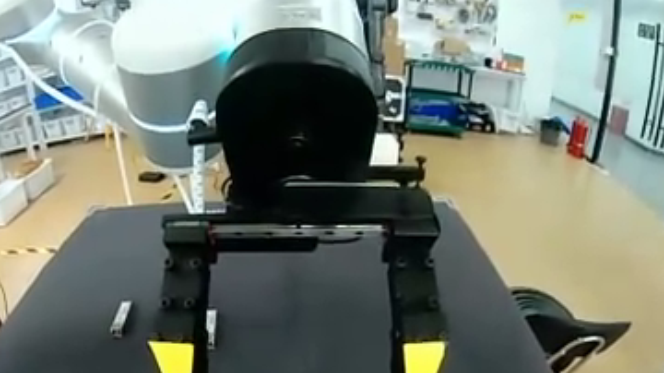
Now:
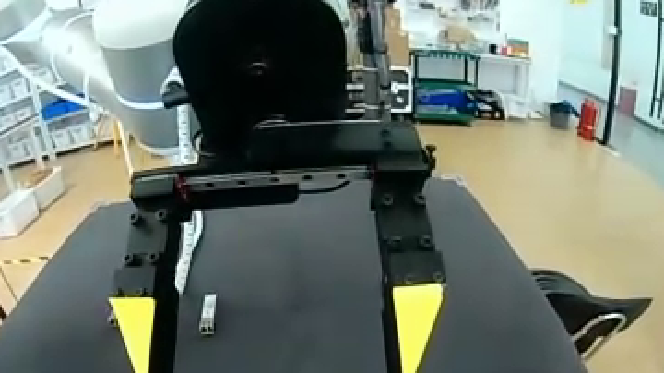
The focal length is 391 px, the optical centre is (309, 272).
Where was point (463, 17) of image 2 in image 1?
[460, 29]
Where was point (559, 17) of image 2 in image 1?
[556, 34]
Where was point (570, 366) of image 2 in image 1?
out of view
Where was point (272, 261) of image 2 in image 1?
[270, 278]
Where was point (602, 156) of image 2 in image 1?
[590, 173]
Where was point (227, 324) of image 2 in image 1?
[229, 338]
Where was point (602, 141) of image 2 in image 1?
[591, 159]
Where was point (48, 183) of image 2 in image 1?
[39, 174]
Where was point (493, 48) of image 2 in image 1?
[488, 62]
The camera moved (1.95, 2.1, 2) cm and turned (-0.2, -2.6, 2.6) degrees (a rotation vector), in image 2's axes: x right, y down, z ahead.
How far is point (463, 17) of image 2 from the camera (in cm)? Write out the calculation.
Same point in image 1: (460, 29)
Lens distortion: too large to triangulate
Depth by eye ≈ 323.3 cm
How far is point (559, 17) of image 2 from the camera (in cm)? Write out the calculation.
Same point in image 1: (556, 34)
Lens distortion: too large to triangulate
Depth by eye ≈ 309.8 cm
